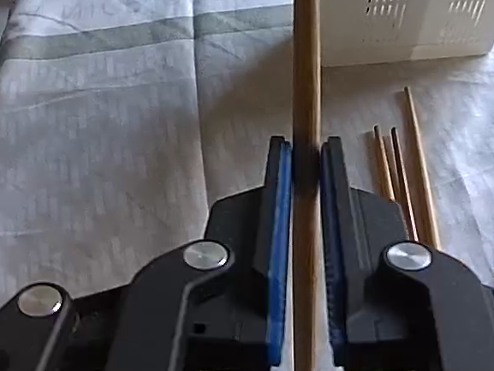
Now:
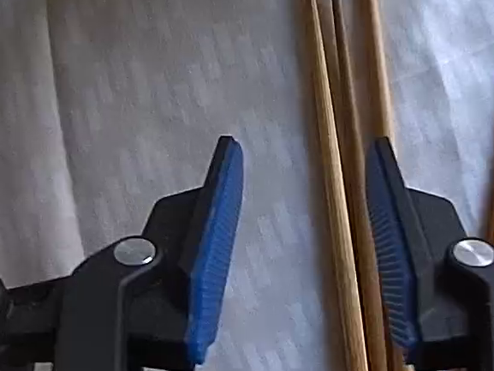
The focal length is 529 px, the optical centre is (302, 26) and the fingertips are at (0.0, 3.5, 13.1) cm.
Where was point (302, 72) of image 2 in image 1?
[374, 180]
